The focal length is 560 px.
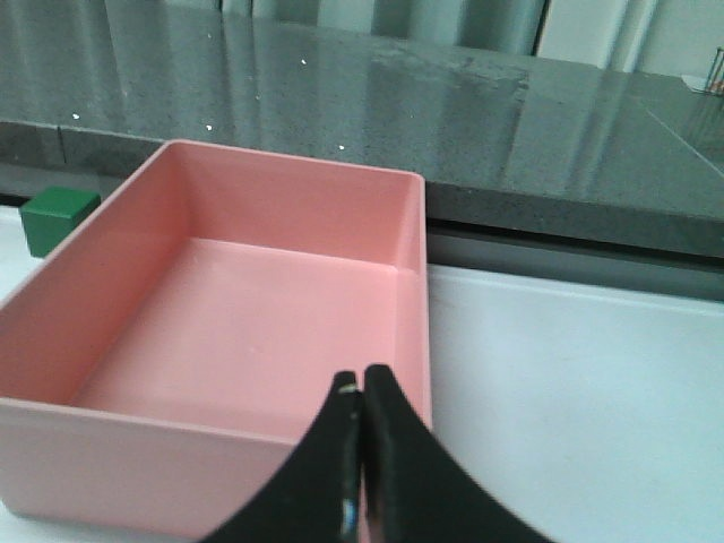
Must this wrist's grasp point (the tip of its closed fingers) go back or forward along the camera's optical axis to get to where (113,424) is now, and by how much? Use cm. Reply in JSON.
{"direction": "forward", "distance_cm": 14.1}

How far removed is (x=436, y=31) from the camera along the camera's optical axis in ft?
3.504

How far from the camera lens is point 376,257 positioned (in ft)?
1.852

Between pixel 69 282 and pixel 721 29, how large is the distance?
3.801 feet

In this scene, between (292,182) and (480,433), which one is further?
(292,182)

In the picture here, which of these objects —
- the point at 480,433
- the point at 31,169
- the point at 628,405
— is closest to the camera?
the point at 480,433

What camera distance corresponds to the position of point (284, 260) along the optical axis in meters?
0.553

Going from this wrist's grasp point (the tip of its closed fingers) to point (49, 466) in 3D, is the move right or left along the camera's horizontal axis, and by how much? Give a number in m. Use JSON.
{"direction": "left", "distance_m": 0.158}

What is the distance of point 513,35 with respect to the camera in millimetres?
1070

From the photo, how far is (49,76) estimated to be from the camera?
25.58 inches

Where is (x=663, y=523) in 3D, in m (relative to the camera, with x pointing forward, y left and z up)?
(0.359, -0.195, -0.169)

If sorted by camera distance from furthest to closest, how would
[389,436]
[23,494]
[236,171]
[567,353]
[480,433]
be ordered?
1. [236,171]
2. [567,353]
3. [480,433]
4. [23,494]
5. [389,436]

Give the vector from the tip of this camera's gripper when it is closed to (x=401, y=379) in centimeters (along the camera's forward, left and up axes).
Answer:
(26.1, -2.6, -5.0)

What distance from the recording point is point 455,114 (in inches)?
28.21

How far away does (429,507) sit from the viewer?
0.219 ft

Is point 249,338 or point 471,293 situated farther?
point 471,293

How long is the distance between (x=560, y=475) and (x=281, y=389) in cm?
20.3

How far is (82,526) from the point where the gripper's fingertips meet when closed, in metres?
0.284

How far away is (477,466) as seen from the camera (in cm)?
37.9

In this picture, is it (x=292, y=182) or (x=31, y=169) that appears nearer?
(x=292, y=182)

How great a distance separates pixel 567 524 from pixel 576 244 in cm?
30.0

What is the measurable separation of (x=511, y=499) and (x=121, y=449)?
0.789ft

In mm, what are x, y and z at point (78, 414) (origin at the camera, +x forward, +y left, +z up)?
(257, 128, -71)

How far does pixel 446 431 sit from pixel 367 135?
343 mm

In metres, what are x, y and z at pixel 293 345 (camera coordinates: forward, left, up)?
(0.451, 0.052, -0.071)

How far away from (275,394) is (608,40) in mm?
966

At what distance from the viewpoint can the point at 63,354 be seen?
1.210 ft
